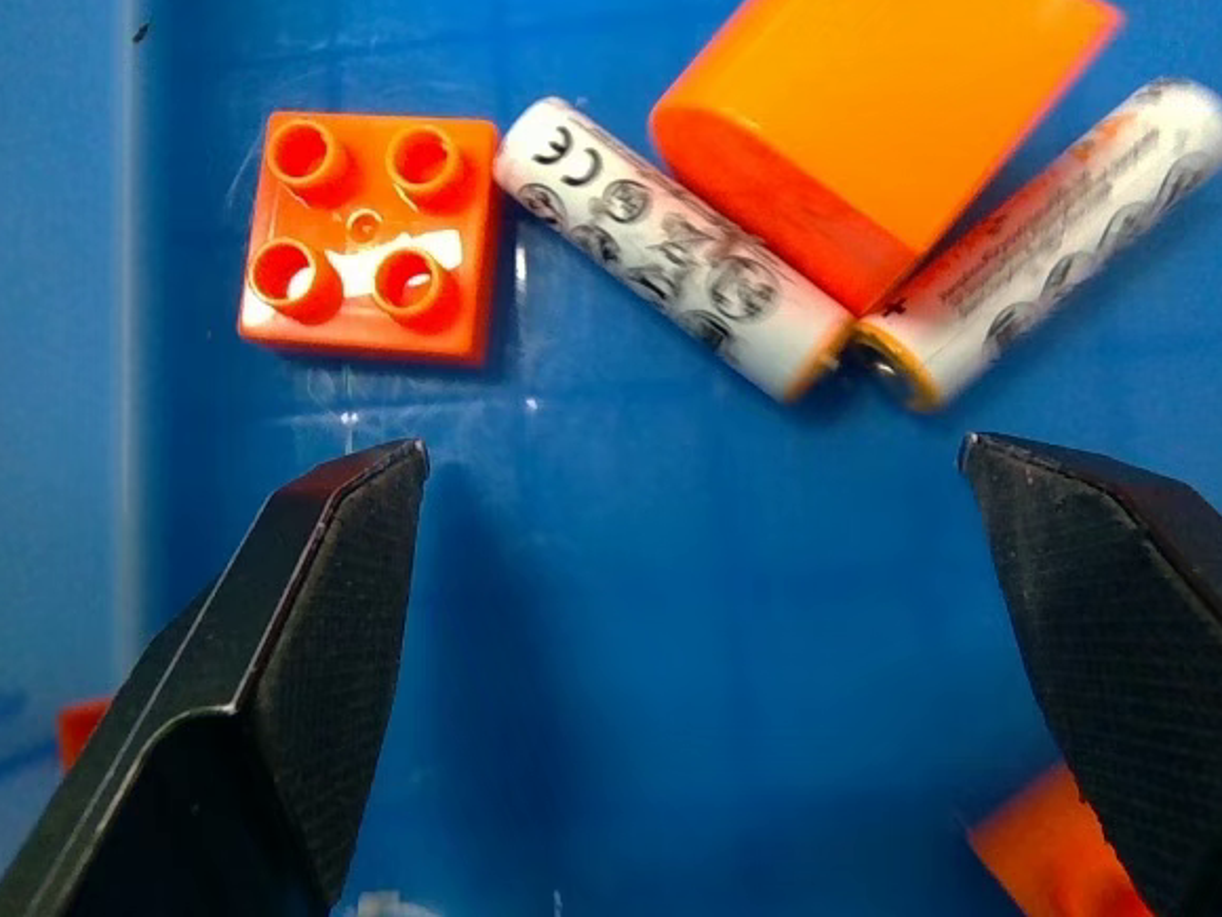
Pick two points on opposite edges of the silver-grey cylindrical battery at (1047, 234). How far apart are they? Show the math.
True size ≈ 1.4 cm
Endpoints: (1014, 194), (1083, 277)
Size in pixels = √((1083 − 1014)² + (277 − 194)²) = 108 px
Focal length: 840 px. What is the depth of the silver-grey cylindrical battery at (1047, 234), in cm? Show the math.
Depth = focal length × true size / size in pixels = 840 × 1.4 / 108 = 10.9 cm
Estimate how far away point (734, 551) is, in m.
0.11
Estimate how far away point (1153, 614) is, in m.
0.07
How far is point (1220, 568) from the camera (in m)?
0.07
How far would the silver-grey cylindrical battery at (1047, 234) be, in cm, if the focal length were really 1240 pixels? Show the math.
Depth = focal length × true size / size in pixels = 1240 × 1.4 / 108 = 16.1 cm
